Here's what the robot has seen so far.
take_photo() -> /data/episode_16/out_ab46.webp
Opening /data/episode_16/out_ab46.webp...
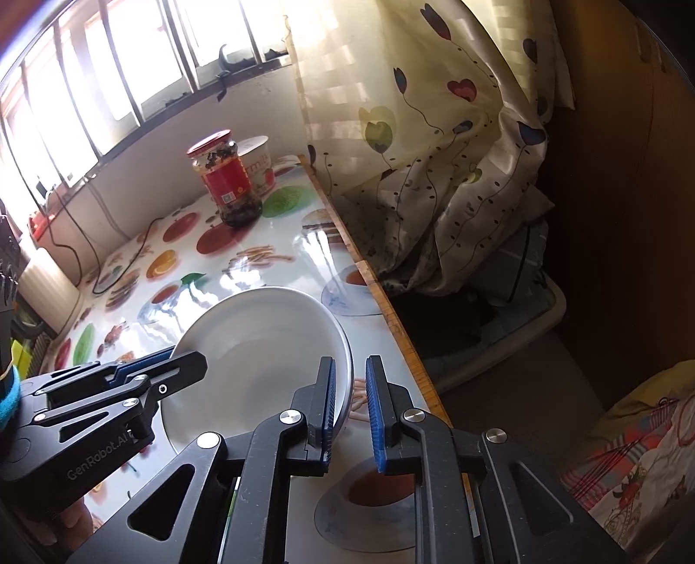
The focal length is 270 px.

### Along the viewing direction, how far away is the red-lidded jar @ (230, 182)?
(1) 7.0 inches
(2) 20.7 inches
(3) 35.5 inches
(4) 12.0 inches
4

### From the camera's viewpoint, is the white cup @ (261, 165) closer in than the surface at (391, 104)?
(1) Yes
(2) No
2

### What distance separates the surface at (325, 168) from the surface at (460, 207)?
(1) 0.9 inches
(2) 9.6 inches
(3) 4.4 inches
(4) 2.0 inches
2

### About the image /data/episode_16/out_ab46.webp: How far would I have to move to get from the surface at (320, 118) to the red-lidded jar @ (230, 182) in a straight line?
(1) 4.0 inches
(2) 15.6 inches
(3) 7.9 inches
3

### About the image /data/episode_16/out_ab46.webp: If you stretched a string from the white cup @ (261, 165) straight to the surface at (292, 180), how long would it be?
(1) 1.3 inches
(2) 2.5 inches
2

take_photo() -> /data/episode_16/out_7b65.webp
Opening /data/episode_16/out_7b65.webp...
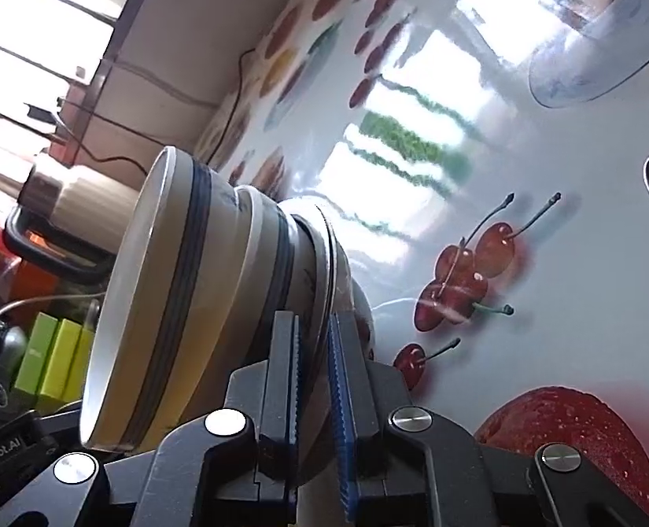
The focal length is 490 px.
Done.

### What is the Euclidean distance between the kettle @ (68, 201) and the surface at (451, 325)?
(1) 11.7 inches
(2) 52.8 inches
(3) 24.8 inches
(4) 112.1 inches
3

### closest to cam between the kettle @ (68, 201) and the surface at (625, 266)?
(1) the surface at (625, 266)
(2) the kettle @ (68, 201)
1

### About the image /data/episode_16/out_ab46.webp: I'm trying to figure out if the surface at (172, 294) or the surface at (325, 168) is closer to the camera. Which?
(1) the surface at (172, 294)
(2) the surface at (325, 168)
1

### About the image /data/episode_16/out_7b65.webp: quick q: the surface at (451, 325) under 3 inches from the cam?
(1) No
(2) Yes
1

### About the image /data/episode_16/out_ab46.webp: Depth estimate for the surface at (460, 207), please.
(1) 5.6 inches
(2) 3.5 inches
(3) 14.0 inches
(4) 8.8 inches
3

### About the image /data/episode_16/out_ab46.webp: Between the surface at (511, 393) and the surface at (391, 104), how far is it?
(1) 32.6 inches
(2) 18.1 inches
1

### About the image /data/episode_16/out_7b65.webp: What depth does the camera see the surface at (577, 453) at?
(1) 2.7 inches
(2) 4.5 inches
1

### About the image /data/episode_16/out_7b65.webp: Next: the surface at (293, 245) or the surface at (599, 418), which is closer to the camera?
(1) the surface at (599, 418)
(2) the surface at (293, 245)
1

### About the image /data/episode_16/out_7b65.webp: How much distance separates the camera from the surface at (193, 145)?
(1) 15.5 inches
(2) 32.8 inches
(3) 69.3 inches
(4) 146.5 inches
2

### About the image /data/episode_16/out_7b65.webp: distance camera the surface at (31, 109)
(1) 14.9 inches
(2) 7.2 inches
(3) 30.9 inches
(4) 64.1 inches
3

